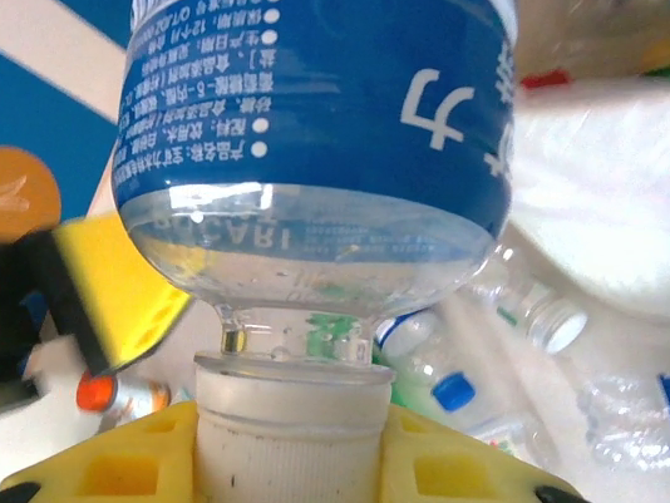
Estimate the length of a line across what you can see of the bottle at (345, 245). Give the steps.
Actual size ≈ 5.1 cm
Opposite edges: (132, 238), (489, 250)
Size in pixels = √((489 - 132)² + (250 - 238)²) = 357 px
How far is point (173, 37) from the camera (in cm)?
6.5
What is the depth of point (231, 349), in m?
0.073
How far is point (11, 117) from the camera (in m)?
0.648
